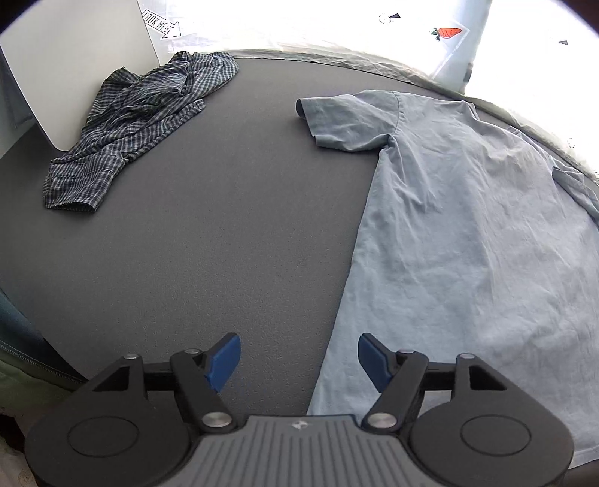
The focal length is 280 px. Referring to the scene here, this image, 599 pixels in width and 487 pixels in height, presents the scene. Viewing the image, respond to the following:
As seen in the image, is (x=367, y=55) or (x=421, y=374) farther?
(x=367, y=55)

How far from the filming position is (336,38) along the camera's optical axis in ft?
1.689

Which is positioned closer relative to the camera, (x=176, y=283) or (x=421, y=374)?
(x=421, y=374)

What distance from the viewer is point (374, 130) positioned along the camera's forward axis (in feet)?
1.260

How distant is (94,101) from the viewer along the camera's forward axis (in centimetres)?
40.8

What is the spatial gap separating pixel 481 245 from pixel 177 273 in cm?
36.2

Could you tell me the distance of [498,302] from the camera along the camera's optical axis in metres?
0.255

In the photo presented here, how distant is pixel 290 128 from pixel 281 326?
0.315 meters

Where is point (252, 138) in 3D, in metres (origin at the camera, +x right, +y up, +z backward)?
(-0.071, 0.205, -0.394)

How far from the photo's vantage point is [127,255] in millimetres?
301

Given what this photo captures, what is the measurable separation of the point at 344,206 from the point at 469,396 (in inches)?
11.35

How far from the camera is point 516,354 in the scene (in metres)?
0.227

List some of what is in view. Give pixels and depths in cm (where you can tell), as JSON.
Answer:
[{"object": "carrot sticker", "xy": [447, 33]}, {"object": "dark grey tabletop", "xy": [210, 224], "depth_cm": 31.8}, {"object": "crumpled plaid shirt", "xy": [138, 124], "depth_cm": 38.9}, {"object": "pale panel", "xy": [75, 67]}, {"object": "light blue t-shirt", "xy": [467, 232], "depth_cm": 30.8}]

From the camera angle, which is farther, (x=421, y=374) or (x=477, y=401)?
(x=421, y=374)

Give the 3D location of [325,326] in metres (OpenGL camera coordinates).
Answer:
(0.026, -0.052, -0.261)

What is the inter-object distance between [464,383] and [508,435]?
0.029 m

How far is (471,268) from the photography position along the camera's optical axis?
10.98 inches

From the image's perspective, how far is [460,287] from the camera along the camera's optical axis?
0.895ft
